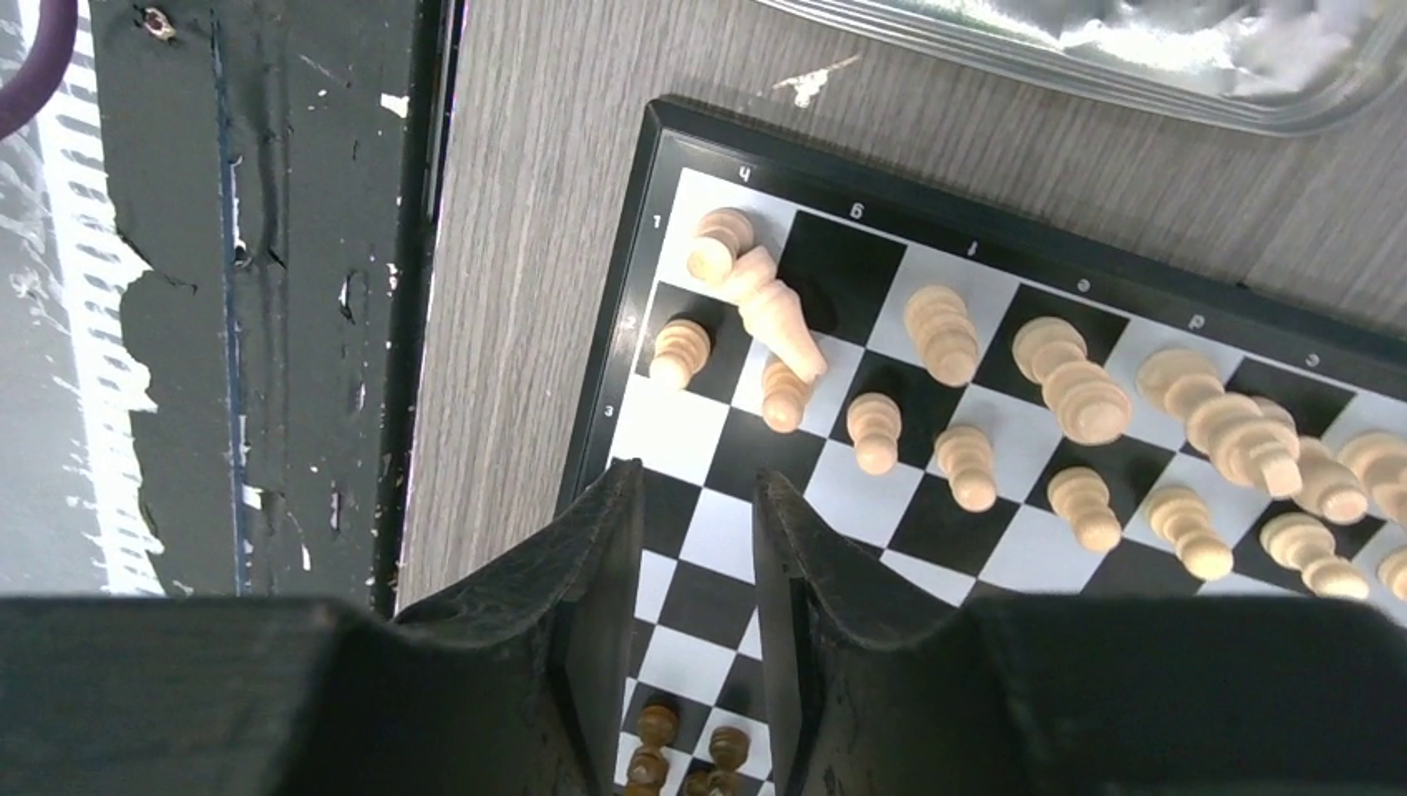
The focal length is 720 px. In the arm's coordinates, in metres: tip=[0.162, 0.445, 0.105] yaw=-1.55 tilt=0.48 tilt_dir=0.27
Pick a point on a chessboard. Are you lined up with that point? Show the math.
Chessboard: at (871, 236)
Where the gripper would land: (729, 359)
Gap right in the picture ≈ 0.038 m
Gap up in the picture ≈ 0.038 m
Picture right, in the arm's axes = (cos(yaw), sin(yaw)) = (cos(-1.55), sin(-1.55)) = (0.021, -1.000)
Picture up, in the arm's axes = (-sin(yaw), cos(yaw)) = (1.000, 0.021)
Move = gap right · picture right + gap up · picture up = 0.038 · (0.021, -1.000) + 0.038 · (1.000, 0.021) = (0.039, -0.037) m
Target = tip + move = (0.162, 0.445) + (0.039, -0.037) = (0.201, 0.408) m
Length of the move = √(0.039² + (-0.037)²) = 0.054 m
Lined up (within 0.02 m)? 0.054 ≥ 0.02, so no
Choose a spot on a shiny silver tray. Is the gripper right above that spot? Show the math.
Shiny silver tray: at (1268, 67)
Where the gripper would land: (729, 359)
Gap right in the picture ≈ 0.131 m
Gap up in the picture ≈ 0.080 m
Picture right, in the arm's axes = (cos(yaw), sin(yaw)) = (cos(-1.55), sin(-1.55)) = (0.021, -1.000)
Picture up, in the arm's axes = (-sin(yaw), cos(yaw)) = (1.000, 0.021)
Move = gap right · picture right + gap up · picture up = 0.131 · (0.021, -1.000) + 0.080 · (1.000, 0.021) = (0.083, -0.129) m
Target = tip + move = (0.162, 0.445) + (0.083, -0.129) = (0.245, 0.316) m
Length of the move = √(0.083² + (-0.129)²) = 0.153 m
Lined up (within 0.02 m)? 0.153 ≥ 0.02, so no
